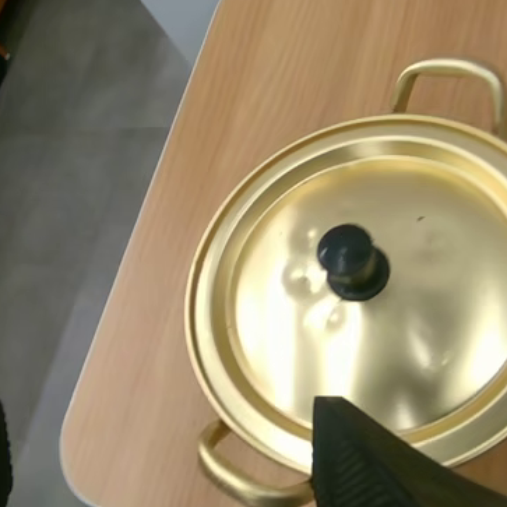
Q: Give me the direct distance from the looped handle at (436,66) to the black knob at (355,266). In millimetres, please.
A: Somewhere around 107 mm.
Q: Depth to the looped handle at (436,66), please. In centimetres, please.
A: Close to 24.6 cm.
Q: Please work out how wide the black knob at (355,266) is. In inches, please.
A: About 0.9 in, judging by the image.
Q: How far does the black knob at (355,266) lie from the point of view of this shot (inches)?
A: The black knob at (355,266) sits about 8.5 in away.
